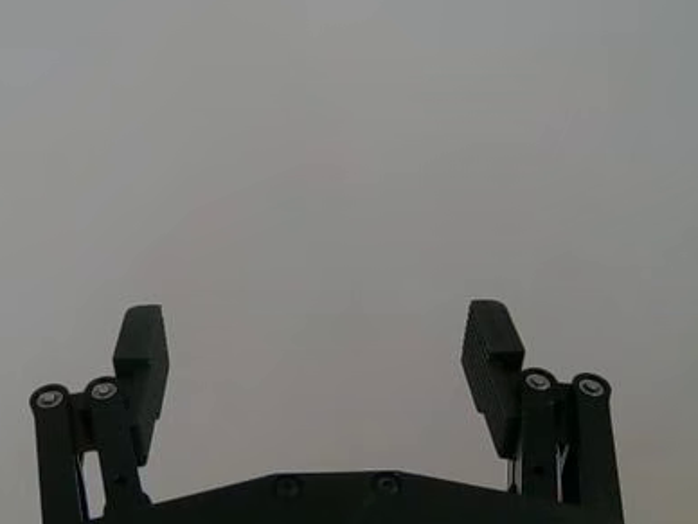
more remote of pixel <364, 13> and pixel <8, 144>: pixel <364, 13>
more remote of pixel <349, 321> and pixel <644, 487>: pixel <644, 487>
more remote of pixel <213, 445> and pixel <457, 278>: pixel <457, 278>
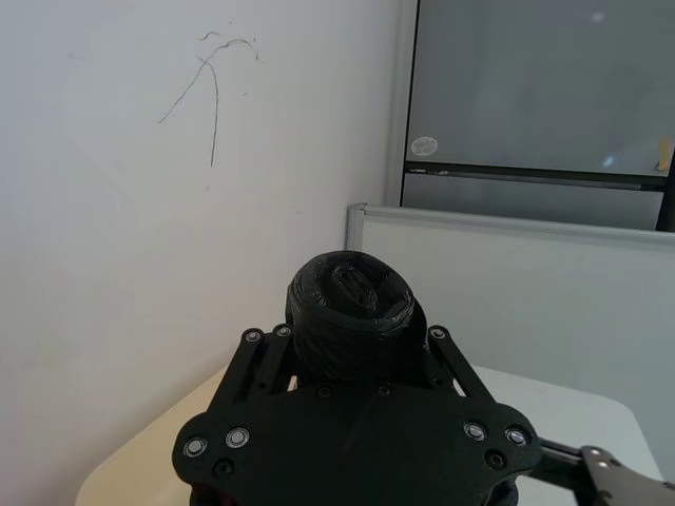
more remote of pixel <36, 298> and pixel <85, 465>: pixel <85, 465>
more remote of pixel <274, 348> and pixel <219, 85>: pixel <219, 85>
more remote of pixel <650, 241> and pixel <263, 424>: pixel <650, 241>
